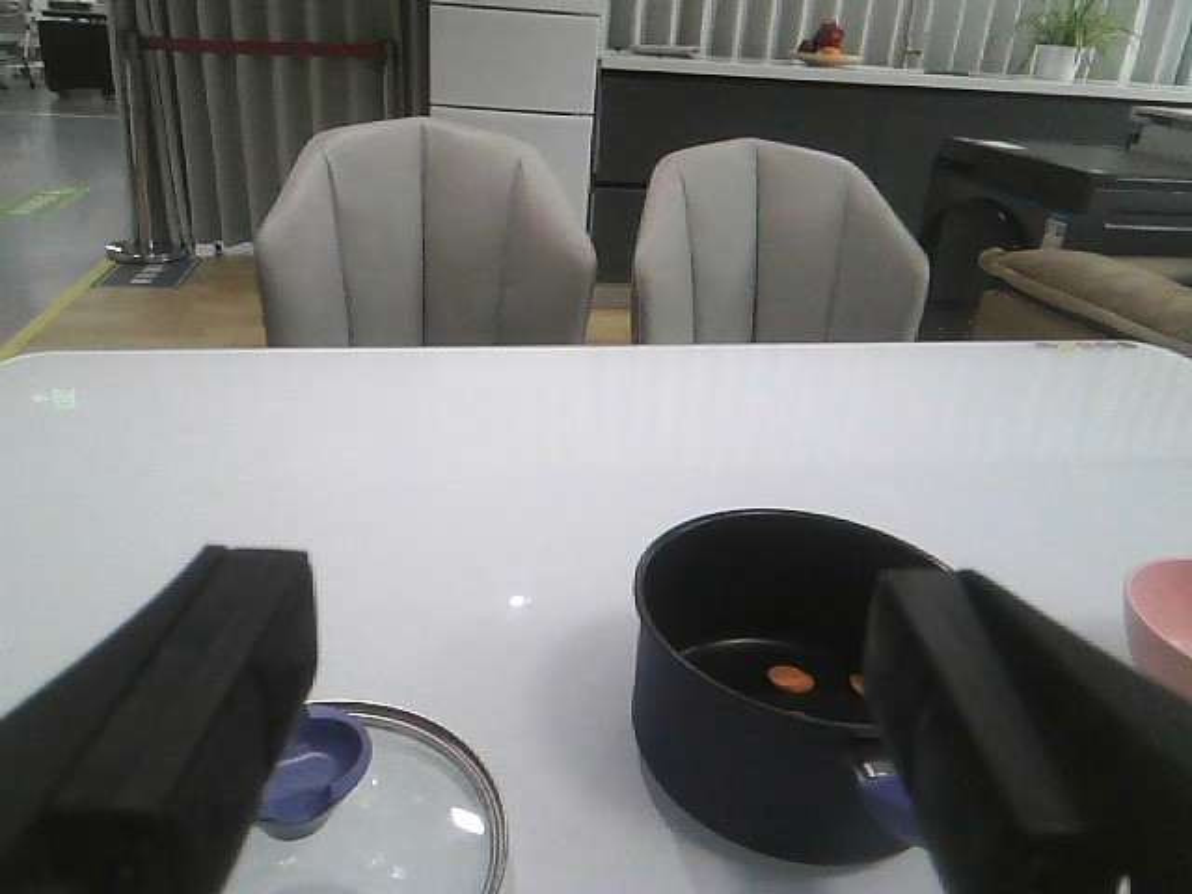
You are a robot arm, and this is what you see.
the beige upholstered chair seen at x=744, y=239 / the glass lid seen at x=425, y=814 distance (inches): 46.6
